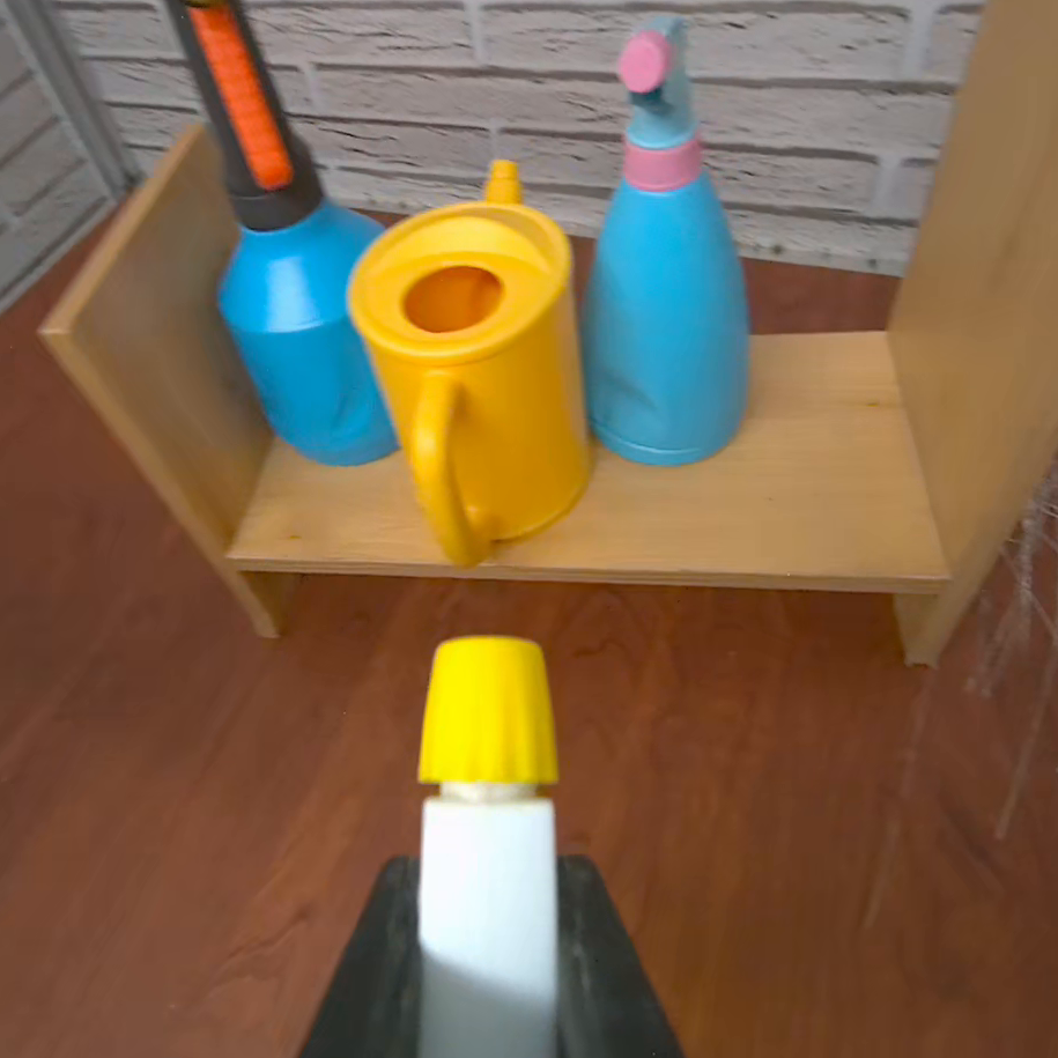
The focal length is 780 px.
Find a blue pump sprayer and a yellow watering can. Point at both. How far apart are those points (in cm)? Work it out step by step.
Blue pump sprayer: pixel (667, 297), depth ~ 34.4 cm
Yellow watering can: pixel (459, 288), depth ~ 34.6 cm
Offset across the image ~ 9.2 cm
Depth offset = 34.6 - 34.4 = 0.2 cm
Distance = sqrt(offset across the image**2 + depth offset**2) = sqrt(9.2**2 + 0.2**2) = 9.2 cm
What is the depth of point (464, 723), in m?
0.086
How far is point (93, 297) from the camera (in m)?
0.317
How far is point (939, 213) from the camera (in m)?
0.362
